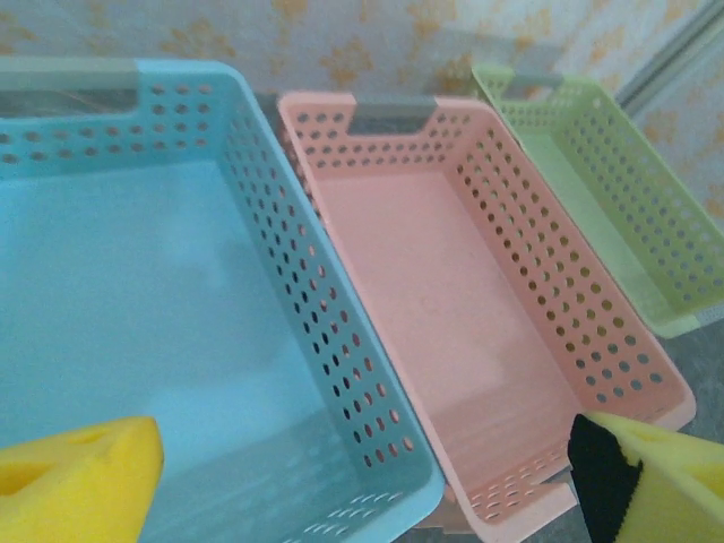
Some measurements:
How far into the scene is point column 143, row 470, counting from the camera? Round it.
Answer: 3 in
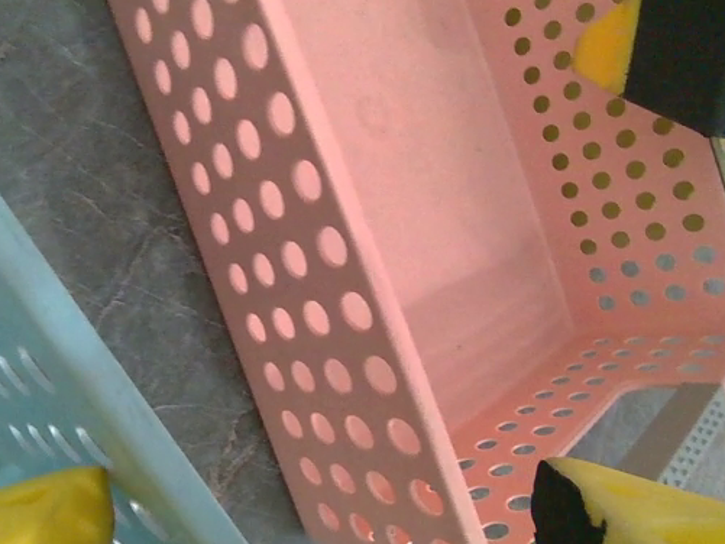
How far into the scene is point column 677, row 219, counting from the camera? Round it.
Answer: 10 in
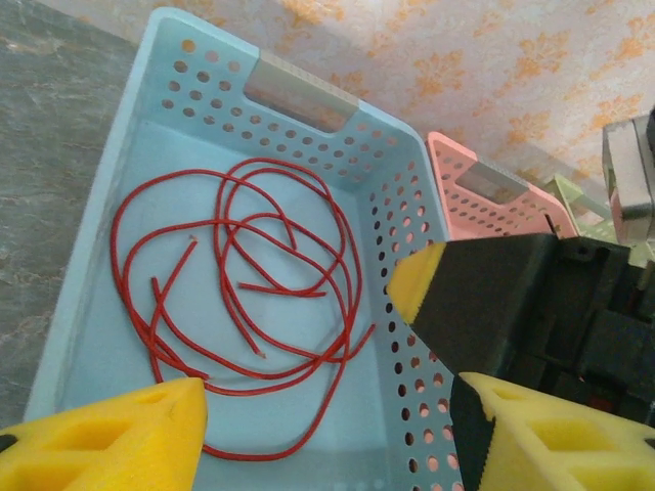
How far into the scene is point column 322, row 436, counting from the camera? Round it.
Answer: 10 in
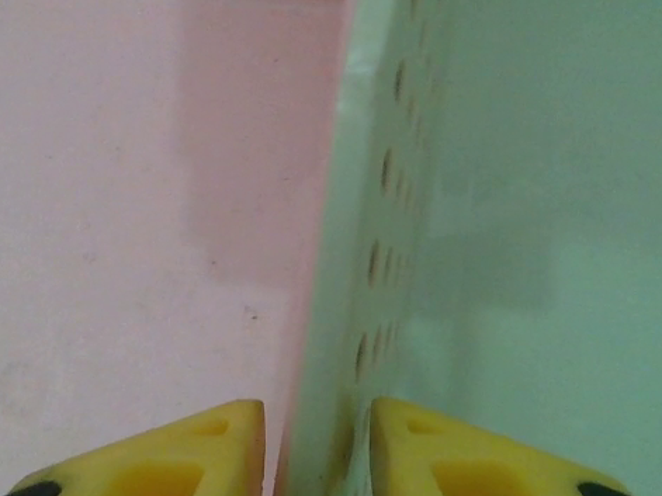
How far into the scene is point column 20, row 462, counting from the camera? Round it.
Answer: 7 in
